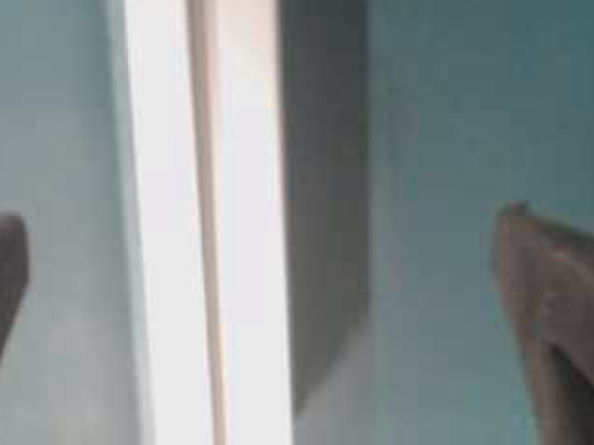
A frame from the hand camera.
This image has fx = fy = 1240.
closest between the point at x=230, y=27 and the point at x=308, y=262: The point at x=230, y=27.
front-most of the point at x=35, y=212, the point at x=193, y=62: The point at x=193, y=62.
the point at x=16, y=121 camera depth: 0.296 m.
the point at x=447, y=35 depth: 0.293 m.
